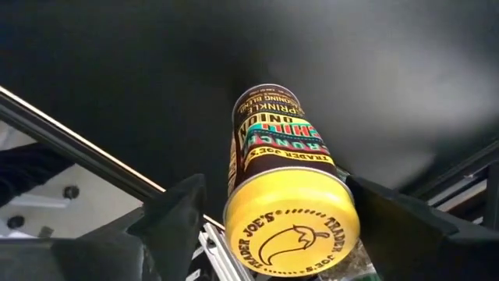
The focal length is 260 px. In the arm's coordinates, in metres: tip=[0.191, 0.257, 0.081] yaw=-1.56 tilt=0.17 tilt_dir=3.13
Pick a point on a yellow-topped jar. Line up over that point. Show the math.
Yellow-topped jar: at (290, 226)
Where the gripper would land: (279, 185)
Error right in the image ≈ 0.001 m
Error up in the image ≈ 0.007 m, ignoring height (the point only appears below the landing spot because of the viewpoint)
Image right, in the arm's axes = (cos(yaw), sin(yaw)) = (cos(-1.56), sin(-1.56)) = (0.011, -1.000)
Image up, in the arm's axes = (-sin(yaw), cos(yaw)) = (1.000, 0.011)
Move = error right × image right + error up × image up = 0.001 × (0.011, -1.000) + 0.007 × (1.000, 0.011) = (0.007, -0.001) m
Target = tip + move = (0.191, 0.257) + (0.007, -0.001) = (0.198, 0.256) m
Length of the move = √(0.007² + (-0.001)²) = 0.007 m
Lined up before the move (within 0.02 m)? 0.007 < 0.02, so yes
